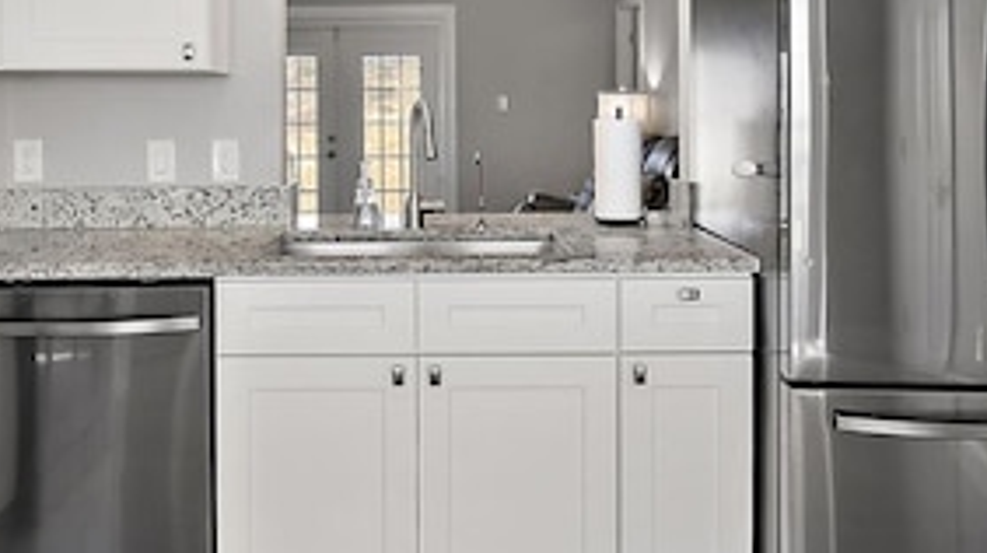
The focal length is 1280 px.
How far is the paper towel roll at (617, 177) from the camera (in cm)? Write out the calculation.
Opposite edges: (617, 116), (617, 224)
Real size ≈ 30.3 cm
Size in pixels = 224 - 116 = 108 px
Distance from the camera = focal length × real size / size in pixels = 1280 × 30.3 / 108 = 359.1 cm
